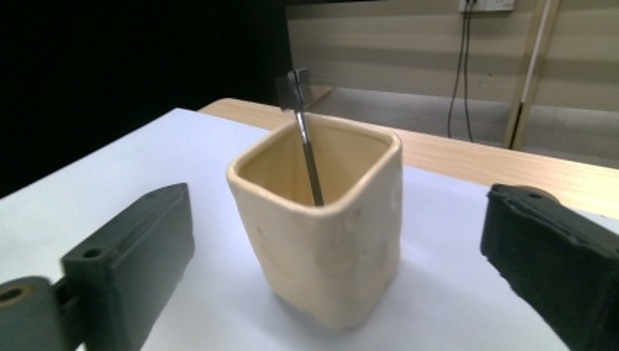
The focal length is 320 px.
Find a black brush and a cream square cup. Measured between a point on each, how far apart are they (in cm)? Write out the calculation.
Black brush: pixel (295, 98), depth ≈ 20.4 cm
Cream square cup: pixel (327, 246), depth ≈ 14.8 cm
Gap across the image ≈ 8.4 cm
Depth gap = 20.4 - 14.8 = 5.6 cm
Distance = √(gap across the image² + depth gap²) = √(8.4² + 5.6²) = 10.1 cm
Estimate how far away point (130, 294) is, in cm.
6.2
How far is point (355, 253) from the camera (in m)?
0.159
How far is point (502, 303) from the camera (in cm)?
20.0
